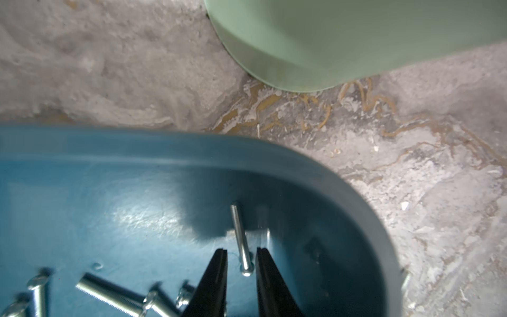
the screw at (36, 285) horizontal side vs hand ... left
